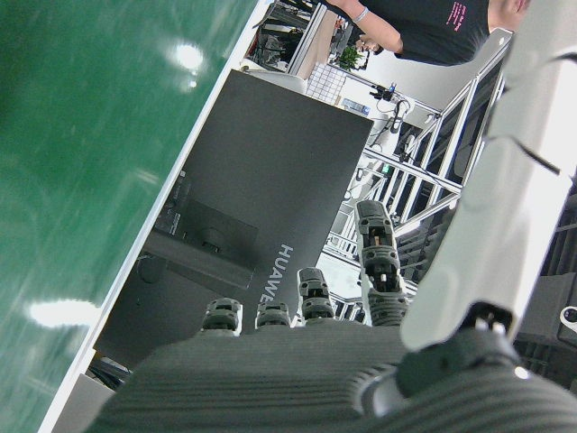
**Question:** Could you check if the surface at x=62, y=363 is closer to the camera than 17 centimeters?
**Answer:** No

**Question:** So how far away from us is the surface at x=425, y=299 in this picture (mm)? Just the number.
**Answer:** 75

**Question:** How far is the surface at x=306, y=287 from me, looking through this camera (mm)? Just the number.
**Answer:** 240

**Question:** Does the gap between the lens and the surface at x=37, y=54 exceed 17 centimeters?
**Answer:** No

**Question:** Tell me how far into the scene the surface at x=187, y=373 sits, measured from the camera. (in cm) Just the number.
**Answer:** 8.3

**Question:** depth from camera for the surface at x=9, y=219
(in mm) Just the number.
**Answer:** 125

